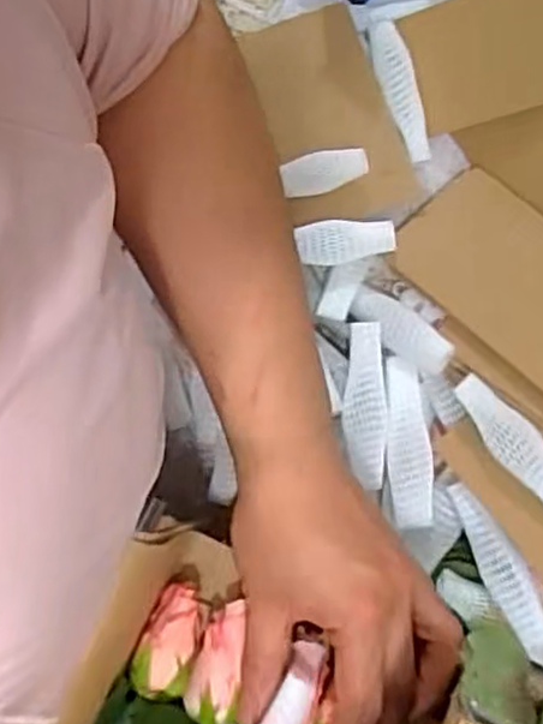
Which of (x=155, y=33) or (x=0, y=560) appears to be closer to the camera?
(x=0, y=560)

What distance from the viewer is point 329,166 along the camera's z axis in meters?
0.474

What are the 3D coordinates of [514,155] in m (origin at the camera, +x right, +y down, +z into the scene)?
(0.151, -0.128, 0.483)

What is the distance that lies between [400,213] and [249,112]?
7.21 inches

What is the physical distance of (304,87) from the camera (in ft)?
1.659

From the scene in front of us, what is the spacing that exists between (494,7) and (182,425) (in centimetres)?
31.7

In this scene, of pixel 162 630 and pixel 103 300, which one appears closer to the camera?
pixel 103 300

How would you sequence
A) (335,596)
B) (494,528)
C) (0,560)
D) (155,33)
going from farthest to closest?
(494,528), (335,596), (155,33), (0,560)

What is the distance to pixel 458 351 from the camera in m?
0.465

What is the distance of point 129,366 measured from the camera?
250mm

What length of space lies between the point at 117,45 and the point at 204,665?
0.262 metres

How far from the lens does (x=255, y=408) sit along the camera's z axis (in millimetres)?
352

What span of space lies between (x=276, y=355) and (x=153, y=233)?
2.92 inches

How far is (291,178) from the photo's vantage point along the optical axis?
0.480m

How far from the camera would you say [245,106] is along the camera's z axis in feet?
1.109

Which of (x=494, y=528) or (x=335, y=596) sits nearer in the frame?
(x=335, y=596)

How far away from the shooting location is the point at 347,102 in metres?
0.504

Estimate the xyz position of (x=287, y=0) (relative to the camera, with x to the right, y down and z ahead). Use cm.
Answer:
(1.1, -25.1, 53.6)

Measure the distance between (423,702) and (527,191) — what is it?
0.946ft

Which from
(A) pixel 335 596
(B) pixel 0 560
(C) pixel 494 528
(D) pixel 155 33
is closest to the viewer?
(B) pixel 0 560

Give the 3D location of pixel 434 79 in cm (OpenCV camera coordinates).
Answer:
(10.4, -18.0, 49.4)

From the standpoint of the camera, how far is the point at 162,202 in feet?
1.101

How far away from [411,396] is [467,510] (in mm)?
69
